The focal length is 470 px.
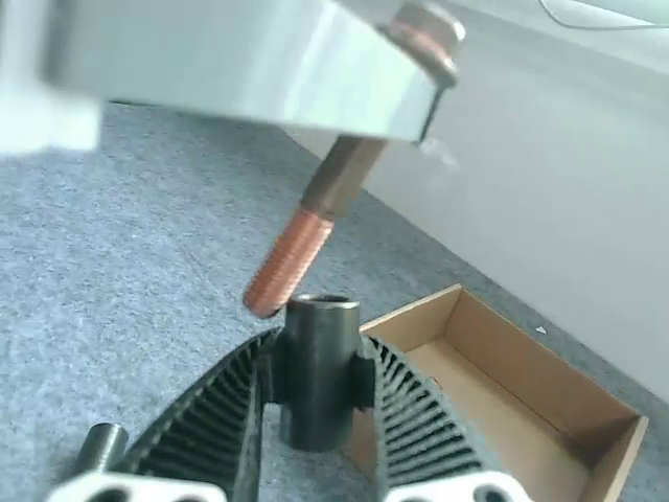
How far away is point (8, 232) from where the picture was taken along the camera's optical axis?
341mm

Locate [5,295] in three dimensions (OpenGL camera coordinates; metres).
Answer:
(-0.210, -0.027, -0.290)

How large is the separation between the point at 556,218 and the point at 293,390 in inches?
16.78

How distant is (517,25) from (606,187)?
184 mm

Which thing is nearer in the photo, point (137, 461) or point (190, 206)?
point (137, 461)

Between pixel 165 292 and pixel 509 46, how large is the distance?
0.406m

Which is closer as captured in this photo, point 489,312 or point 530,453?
point 530,453

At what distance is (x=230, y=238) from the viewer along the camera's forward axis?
43.0cm

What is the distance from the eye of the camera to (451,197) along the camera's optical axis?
554 mm

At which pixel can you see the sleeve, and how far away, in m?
[316, 368], 0.113 m

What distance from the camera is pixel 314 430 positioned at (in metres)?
0.114

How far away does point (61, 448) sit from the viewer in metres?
0.222

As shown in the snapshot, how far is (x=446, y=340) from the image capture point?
39.0cm

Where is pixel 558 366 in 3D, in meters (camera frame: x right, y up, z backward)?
(0.149, -0.081, -0.332)

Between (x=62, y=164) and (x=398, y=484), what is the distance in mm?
481

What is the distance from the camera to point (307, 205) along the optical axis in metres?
0.110

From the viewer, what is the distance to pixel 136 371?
0.273m
